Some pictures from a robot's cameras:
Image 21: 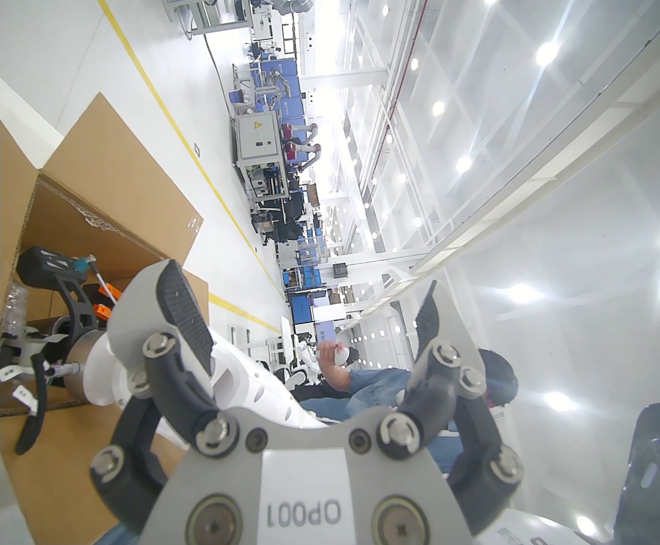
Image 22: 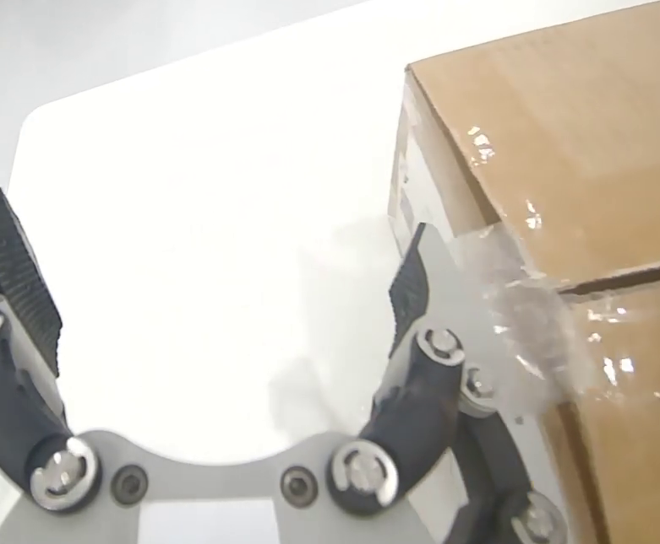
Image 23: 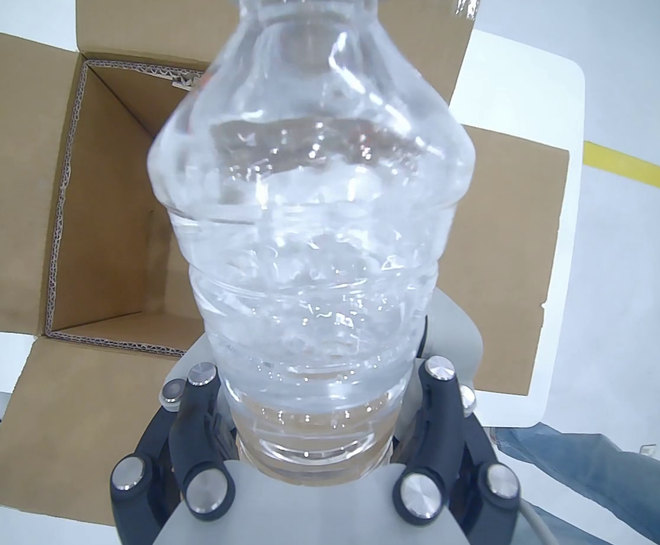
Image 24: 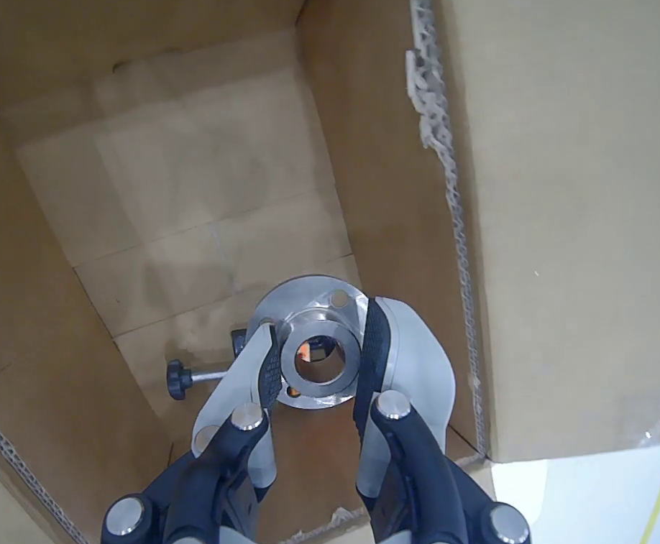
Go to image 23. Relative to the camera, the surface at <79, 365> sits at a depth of twenty centimetres.
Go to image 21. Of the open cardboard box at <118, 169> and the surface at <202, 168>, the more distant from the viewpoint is the surface at <202, 168>.
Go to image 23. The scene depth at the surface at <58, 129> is twenty-one centimetres.
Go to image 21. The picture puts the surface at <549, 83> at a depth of two hundred five centimetres.
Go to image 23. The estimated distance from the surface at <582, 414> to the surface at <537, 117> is one hundred twenty-nine centimetres.
